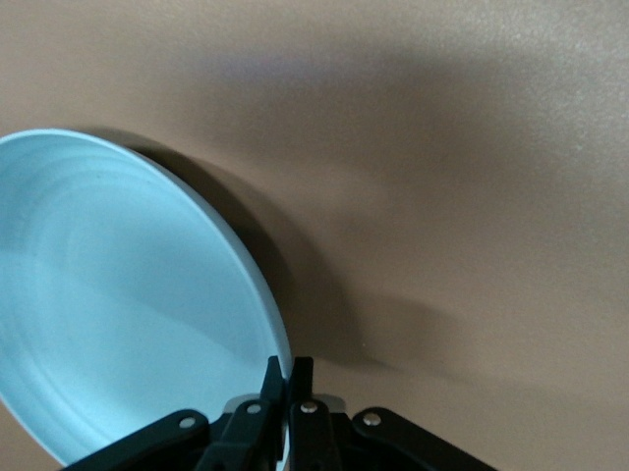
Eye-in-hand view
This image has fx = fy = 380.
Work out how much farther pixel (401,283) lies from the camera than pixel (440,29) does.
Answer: 1.3 inches.
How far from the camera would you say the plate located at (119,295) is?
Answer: 7.3 inches.
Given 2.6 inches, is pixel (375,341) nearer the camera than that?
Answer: No.
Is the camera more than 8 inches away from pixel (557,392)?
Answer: No.
